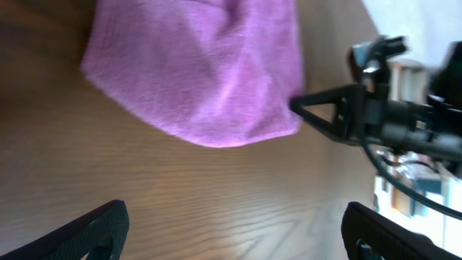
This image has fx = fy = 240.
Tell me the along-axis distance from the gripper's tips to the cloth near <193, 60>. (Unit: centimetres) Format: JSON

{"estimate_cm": 14.6}

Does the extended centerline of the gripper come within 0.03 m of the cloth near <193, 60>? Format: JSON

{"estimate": false}

